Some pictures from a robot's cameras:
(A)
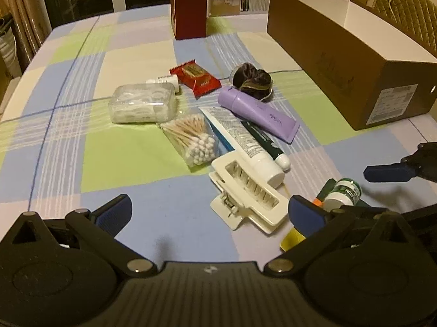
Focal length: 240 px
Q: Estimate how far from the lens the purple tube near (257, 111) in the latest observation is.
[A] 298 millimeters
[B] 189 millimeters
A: A
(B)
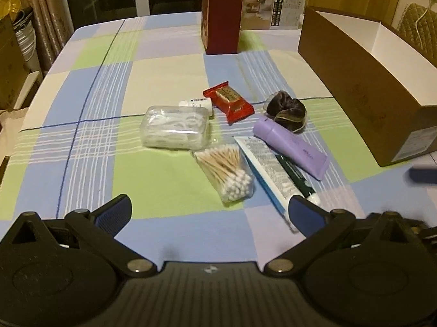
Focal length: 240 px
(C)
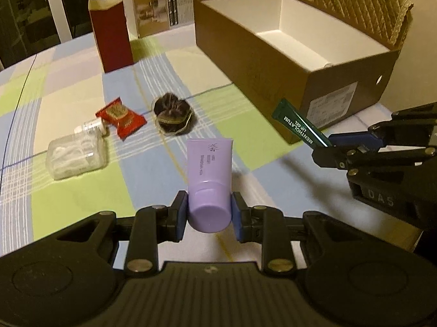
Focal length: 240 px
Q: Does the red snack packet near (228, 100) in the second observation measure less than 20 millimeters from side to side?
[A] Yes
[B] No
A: B
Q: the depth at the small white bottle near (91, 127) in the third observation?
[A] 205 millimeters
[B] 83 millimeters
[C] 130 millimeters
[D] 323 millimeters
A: D
